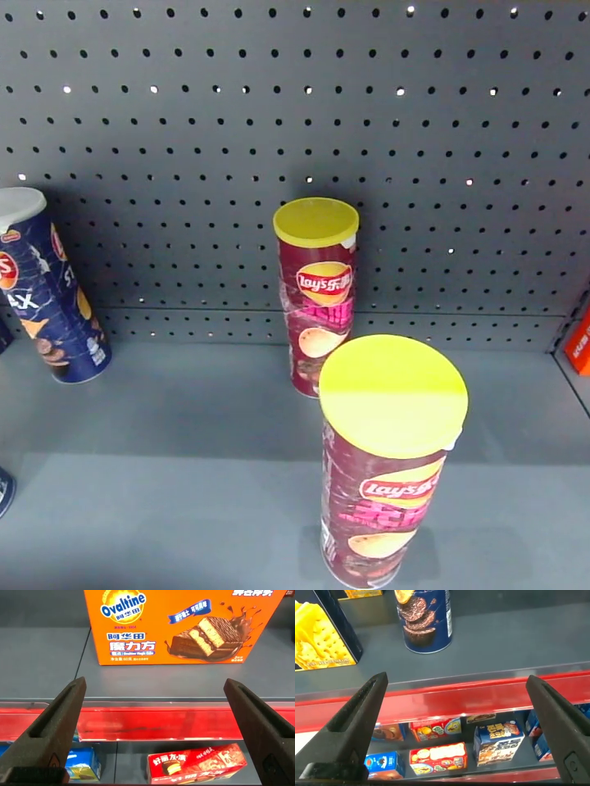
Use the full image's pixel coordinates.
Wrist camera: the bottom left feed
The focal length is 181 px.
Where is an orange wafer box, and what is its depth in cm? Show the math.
Location: (180, 626)
Edges: (91, 627), (264, 627)
Apparent span = 264 - 91 = 173 px
True span ~ 18.0 cm
Depth = focal length * true span / apparent span = 181 * 18.0 / 173 = 18.8 cm
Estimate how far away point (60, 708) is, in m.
0.092
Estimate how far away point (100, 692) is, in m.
0.200
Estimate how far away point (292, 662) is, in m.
0.232
